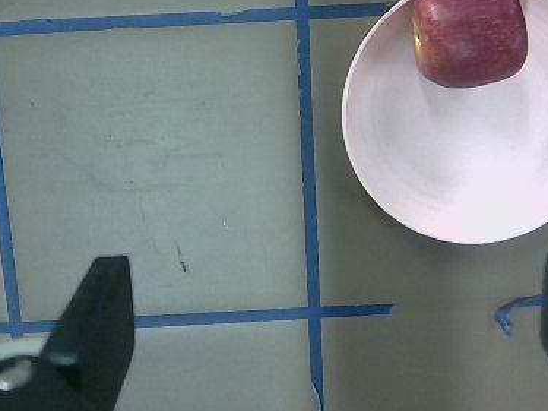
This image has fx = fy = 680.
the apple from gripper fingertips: 0.311 m.
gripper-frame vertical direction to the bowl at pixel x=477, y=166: Down.
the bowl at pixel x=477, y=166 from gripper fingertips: 0.390 m.
